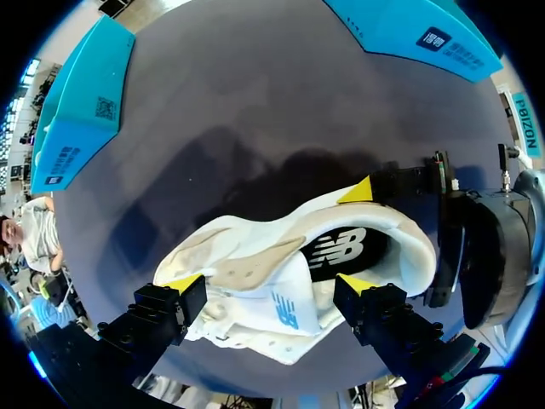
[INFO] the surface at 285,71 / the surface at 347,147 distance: 12.1 centimetres.
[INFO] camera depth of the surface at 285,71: 17.3 centimetres.
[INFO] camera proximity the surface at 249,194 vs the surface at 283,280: The surface at 283,280.
